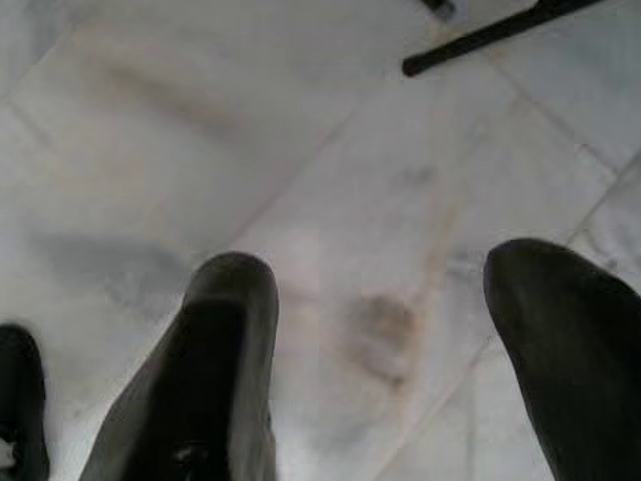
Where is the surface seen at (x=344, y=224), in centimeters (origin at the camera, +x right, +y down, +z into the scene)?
(2.9, -1.9, 65.8)

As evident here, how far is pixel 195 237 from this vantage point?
64.1 cm

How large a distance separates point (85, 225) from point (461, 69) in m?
0.500

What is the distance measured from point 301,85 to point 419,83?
14.8 centimetres

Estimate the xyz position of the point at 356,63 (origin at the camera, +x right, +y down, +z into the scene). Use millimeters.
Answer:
(45, -220, 673)

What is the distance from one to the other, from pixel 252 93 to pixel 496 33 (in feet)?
0.939

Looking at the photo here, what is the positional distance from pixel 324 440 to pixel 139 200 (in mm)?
360

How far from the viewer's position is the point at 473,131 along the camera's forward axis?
68.1cm

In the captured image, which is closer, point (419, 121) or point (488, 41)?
point (488, 41)

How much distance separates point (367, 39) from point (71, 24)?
362 millimetres

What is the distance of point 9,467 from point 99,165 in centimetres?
34.3

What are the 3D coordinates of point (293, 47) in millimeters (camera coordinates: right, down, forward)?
(-33, -238, 668)

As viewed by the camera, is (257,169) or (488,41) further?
(257,169)

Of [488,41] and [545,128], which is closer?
[488,41]

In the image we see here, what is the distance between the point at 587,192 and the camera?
690mm

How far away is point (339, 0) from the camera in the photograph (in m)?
0.676

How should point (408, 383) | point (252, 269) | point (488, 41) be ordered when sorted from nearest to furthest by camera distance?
point (252, 269), point (488, 41), point (408, 383)

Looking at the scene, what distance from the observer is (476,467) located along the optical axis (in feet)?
2.123

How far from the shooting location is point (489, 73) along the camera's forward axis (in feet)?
2.257

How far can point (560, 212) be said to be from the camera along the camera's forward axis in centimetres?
68.4

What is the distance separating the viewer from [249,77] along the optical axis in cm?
66.1

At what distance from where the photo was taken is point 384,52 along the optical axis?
2.220ft

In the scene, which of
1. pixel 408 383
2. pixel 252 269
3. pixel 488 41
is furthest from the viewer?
pixel 408 383
